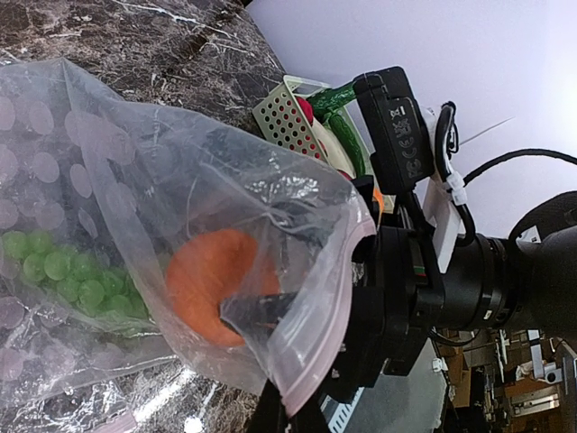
What's the z-distance of the surface at column 39, row 202 from the camera? No need to be exact. -> 0.20 meters.
What's the z-distance of the surface at column 524, row 93 from the camera? No need to be exact. -> 0.48 meters.
Which is nearer to us in this shot, the surface at column 440, row 65 or the surface at column 117, row 330? -> The surface at column 117, row 330.
How distant is the surface at column 39, row 202 from the surface at column 440, row 65? No need to be exact. -> 0.72 meters.
Depth comparison between the surface at column 178, row 365 and the surface at column 306, row 85: which is farther? -> The surface at column 306, row 85.
At what distance from the camera does the surface at column 535, row 93 appear? No need to be exact. -> 0.46 meters.
Distance of the surface at column 178, row 365 relative to the surface at column 524, row 93? No need to be exact. -> 0.76 meters.
